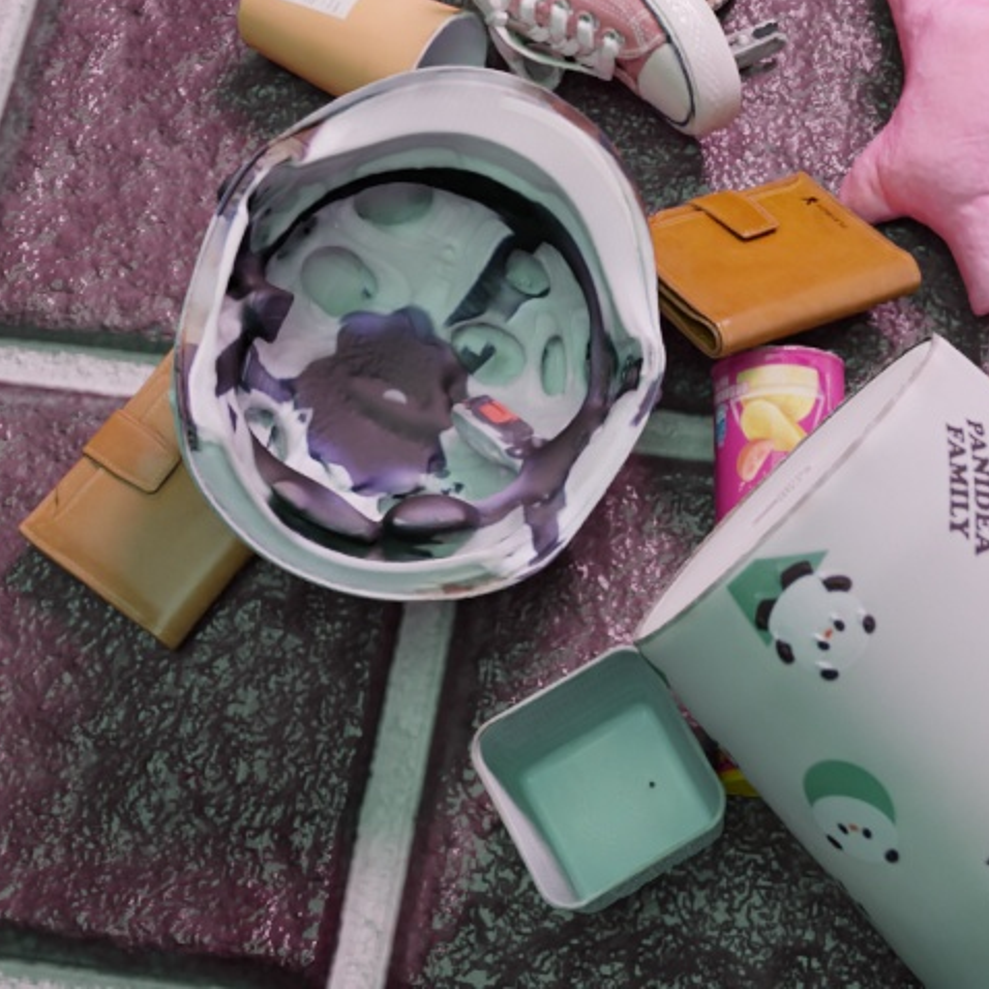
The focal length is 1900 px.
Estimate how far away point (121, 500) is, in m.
0.962
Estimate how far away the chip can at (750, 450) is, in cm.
93.2
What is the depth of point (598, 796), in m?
0.828
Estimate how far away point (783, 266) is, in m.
0.969
